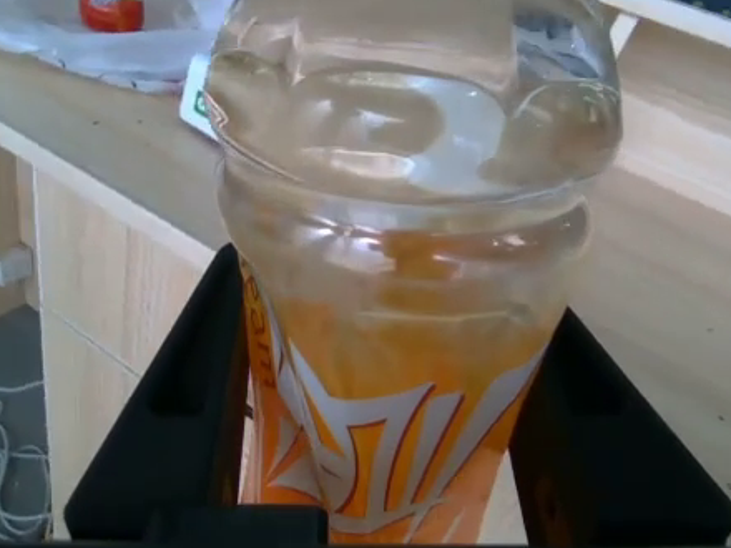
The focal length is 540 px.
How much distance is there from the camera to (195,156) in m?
0.402

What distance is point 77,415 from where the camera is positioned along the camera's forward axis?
1.716ft

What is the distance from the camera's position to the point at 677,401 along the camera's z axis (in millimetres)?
341

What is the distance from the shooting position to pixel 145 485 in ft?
0.228

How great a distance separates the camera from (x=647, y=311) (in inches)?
16.20

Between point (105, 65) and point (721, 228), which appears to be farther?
point (721, 228)

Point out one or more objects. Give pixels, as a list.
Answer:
- bottle [406, 288]

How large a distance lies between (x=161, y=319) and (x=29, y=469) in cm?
101.5

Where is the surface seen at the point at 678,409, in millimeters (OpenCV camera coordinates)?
(183, 80, 336)

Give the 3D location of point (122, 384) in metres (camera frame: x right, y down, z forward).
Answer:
(-0.204, 0.093, 0.447)

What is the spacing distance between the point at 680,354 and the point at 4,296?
144.9 cm

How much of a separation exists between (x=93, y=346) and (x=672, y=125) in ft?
2.097

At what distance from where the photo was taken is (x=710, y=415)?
34.0 cm

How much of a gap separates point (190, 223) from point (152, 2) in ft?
1.318

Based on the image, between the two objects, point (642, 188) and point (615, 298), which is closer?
point (615, 298)

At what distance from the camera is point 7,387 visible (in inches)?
48.53

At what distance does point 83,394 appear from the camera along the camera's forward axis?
19.36 inches

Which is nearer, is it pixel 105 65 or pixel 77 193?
pixel 77 193
